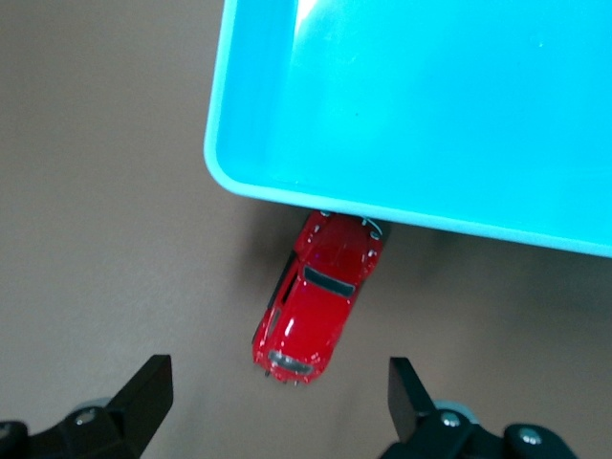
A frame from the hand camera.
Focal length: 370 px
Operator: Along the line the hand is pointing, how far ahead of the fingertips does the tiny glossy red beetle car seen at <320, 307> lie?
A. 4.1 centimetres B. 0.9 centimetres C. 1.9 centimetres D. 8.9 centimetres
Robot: A. 4.1 centimetres
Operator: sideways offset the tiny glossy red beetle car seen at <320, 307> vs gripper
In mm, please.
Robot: 18 millimetres to the right
